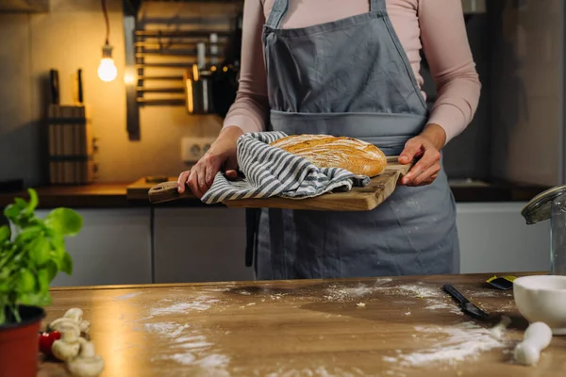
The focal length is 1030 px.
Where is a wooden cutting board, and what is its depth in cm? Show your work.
Position in the image: (312, 204)
Endpoints: (152, 202), (395, 187)
Size in the image = sqrt((395 - 152)^2 + (202 - 187)^2) = 243 px
Actual size: about 43.1 cm
Depth = focal length * actual size / size in the image = 1030 * 43.1 / 243 = 182.7 cm
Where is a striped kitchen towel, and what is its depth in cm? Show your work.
Position in the image: (276, 174)
Endpoints: (218, 174), (369, 178)
Size in the image = sqrt((369 - 218)^2 + (178 - 174)^2) = 151 px
Actual size: about 27.4 cm
Depth = focal length * actual size / size in the image = 1030 * 27.4 / 151 = 186.9 cm
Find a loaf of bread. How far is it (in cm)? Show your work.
Position in the image: (336, 153)
Endpoints: (272, 142), (386, 163)
Size in the image = sqrt((386 - 272)^2 + (163 - 142)^2) = 116 px
Actual size: about 22.7 cm
Depth = focal length * actual size / size in the image = 1030 * 22.7 / 116 = 201.6 cm
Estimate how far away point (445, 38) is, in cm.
225.2
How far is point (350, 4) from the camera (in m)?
2.230
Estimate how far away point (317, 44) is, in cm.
223.5
